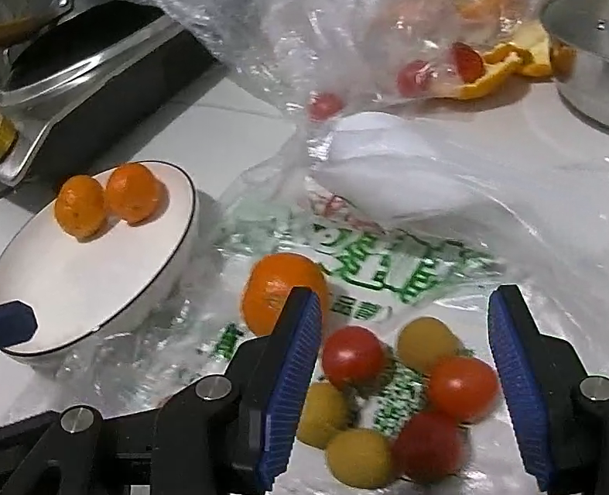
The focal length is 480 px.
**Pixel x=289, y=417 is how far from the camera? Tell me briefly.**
It's roughly 9.0 cm from the lens.

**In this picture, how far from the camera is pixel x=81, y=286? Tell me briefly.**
30.4 cm or so.

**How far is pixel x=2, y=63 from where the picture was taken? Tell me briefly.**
Estimated at 97.6 cm.

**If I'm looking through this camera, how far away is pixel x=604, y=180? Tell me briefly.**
I'd say 14.9 cm.

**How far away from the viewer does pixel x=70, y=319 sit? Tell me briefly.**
Roughly 28.4 cm from the viewpoint.

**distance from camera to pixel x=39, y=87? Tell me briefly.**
Roughly 41.4 cm.

